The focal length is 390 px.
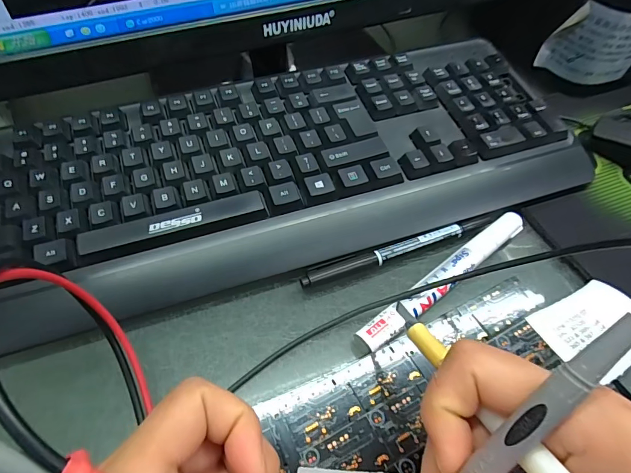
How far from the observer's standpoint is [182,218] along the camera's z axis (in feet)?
0.767

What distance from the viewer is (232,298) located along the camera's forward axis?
0.241 metres

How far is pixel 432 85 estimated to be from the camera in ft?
1.029

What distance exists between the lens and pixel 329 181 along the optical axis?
0.258 meters

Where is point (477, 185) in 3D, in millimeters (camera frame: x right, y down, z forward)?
(114, -37, 285)

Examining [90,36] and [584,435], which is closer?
[584,435]

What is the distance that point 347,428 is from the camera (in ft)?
0.631

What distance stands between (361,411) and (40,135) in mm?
270

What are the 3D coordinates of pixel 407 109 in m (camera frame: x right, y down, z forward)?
(0.070, -0.097, 0.302)

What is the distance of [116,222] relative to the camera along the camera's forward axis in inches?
9.05

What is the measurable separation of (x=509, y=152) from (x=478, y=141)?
0.91 inches

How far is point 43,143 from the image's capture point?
0.252 metres

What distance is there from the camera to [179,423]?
5.21 inches

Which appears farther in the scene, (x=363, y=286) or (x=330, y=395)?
(x=363, y=286)

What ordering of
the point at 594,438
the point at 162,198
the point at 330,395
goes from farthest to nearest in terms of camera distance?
the point at 162,198
the point at 330,395
the point at 594,438

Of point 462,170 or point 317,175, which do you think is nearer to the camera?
point 317,175

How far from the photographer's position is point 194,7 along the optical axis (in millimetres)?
257

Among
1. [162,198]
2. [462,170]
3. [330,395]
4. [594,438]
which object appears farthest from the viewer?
[462,170]

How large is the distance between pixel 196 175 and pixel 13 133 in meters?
0.133

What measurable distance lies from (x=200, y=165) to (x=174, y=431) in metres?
0.171

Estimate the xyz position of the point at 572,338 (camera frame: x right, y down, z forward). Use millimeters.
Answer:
(140, 56, 223)

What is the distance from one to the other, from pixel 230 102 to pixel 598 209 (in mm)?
281

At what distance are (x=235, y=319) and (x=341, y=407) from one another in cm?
8.0
